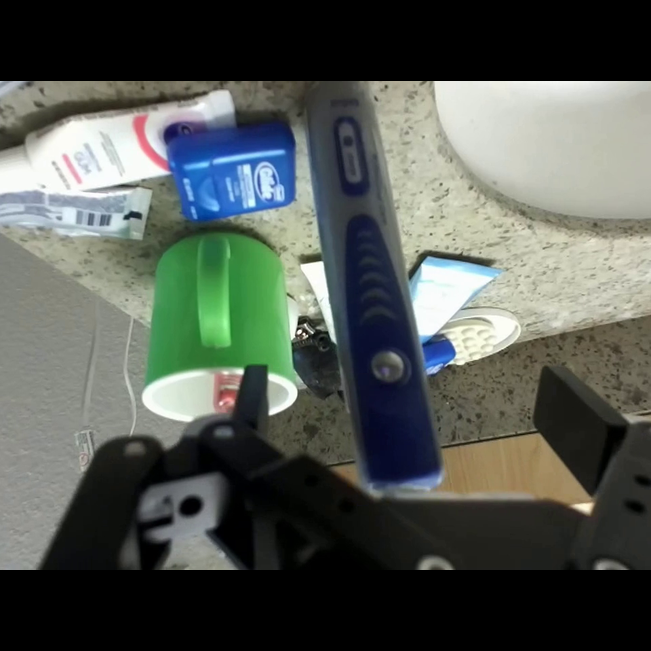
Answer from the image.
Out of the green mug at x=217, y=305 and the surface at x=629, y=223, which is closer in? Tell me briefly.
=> The green mug at x=217, y=305 sits closer.
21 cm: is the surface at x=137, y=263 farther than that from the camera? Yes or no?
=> yes
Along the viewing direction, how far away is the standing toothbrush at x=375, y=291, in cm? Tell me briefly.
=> Maybe 13.7 cm.
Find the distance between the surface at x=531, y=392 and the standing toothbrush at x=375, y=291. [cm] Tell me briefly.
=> Best guess: 32.5 cm.
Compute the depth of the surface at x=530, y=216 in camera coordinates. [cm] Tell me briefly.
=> Close to 28.2 cm.
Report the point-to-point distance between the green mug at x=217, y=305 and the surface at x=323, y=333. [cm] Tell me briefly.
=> The distance is about 15.8 cm.
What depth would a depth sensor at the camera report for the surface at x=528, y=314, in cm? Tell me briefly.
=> Approximately 38.4 cm.
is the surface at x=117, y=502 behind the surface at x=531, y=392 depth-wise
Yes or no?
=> no
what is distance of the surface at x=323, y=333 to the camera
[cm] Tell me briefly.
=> Close to 35.8 cm.
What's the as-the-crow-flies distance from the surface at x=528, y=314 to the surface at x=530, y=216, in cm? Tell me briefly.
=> I get 12.1 cm.
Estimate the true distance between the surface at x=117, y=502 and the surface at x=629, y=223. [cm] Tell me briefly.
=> The distance is about 32.3 cm.
